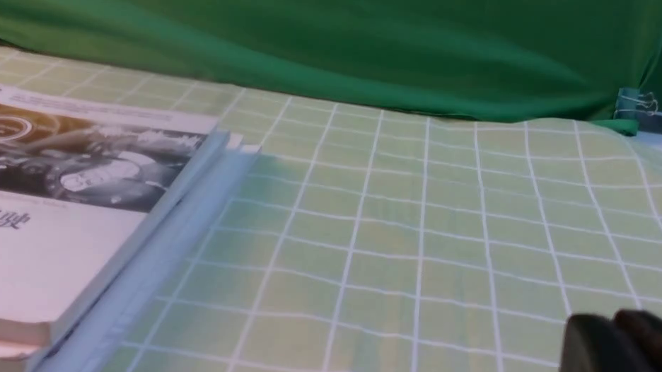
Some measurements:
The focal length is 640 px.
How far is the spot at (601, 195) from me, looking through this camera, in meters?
Approximately 0.480 meters.

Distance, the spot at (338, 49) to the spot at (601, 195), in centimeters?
Approximately 29.6 centimeters.

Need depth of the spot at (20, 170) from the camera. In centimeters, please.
Approximately 39.6 centimeters.

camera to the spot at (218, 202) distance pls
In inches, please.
Approximately 17.8 inches.

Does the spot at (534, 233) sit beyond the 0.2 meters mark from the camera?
Yes.

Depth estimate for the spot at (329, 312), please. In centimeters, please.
Approximately 36.3 centimeters.

